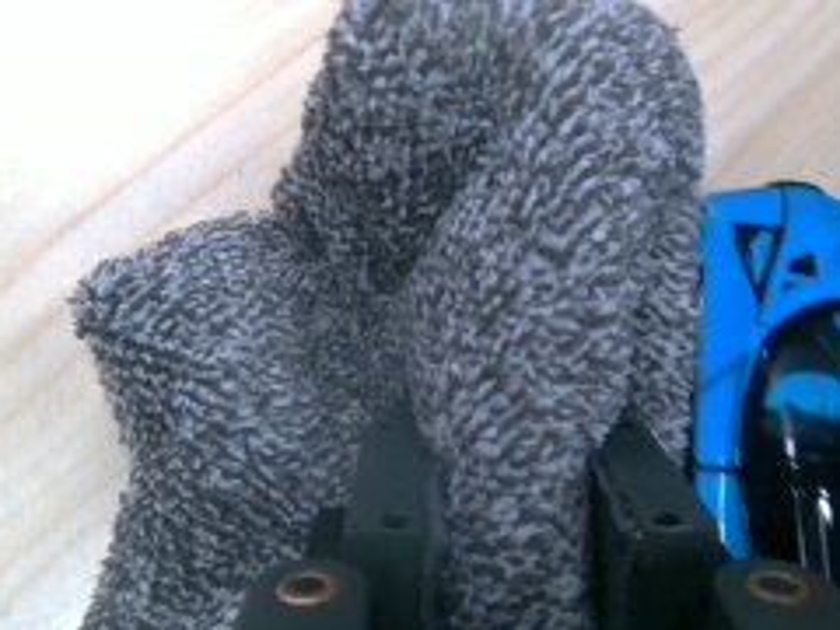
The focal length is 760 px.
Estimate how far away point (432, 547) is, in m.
0.074
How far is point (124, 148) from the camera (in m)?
0.144
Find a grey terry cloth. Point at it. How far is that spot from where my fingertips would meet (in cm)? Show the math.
Where the fingertips would meet: at (496, 463), depth ≈ 11.2 cm
Grey terry cloth: at (439, 316), depth ≈ 8.6 cm
Ahead = object depth - fingertip depth = 8.6 - 11.2 = -2.6 cm
Right of the fingertips ≈ -0.9 cm
Down from the fingertips ≈ -1.8 cm
Distance = √(ahead² + right² + down²) = √((-2.6)² + (-0.9)² + (-1.8)²) = 3.3 cm
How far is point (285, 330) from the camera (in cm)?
10.1
